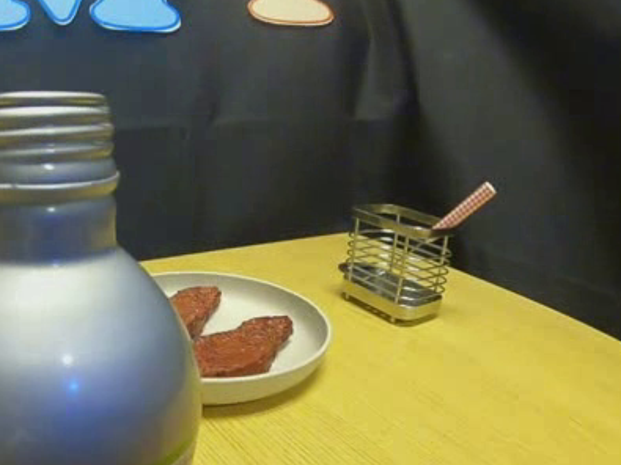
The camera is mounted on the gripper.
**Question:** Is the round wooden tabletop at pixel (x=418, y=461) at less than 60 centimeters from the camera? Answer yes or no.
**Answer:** Yes.

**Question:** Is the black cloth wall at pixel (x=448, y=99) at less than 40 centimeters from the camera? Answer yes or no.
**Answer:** No.

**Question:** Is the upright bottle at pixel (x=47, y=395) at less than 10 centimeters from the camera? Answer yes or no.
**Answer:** Yes.

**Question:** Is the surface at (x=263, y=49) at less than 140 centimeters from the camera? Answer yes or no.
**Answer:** Yes.

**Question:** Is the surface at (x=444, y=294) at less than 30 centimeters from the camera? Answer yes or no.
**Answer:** No.

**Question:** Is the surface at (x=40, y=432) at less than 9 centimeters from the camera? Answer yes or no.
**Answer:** Yes.

